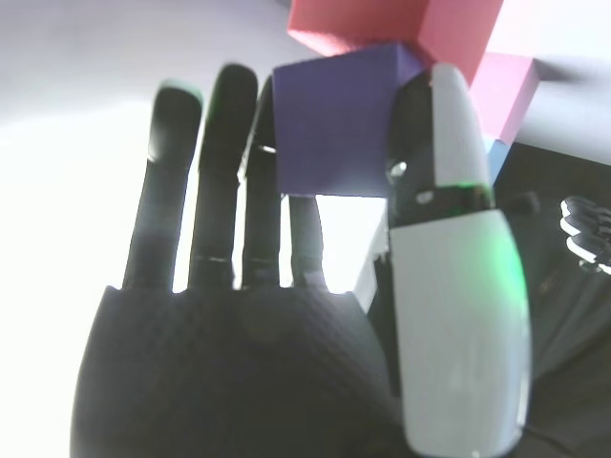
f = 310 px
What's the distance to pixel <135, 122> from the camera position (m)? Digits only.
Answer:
0.210
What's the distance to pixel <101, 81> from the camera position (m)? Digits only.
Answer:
0.186
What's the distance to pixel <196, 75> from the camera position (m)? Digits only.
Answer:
0.221
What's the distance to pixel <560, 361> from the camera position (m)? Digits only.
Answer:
0.732
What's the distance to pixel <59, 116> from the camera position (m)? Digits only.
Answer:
0.181
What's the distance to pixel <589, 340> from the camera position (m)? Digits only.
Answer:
0.700
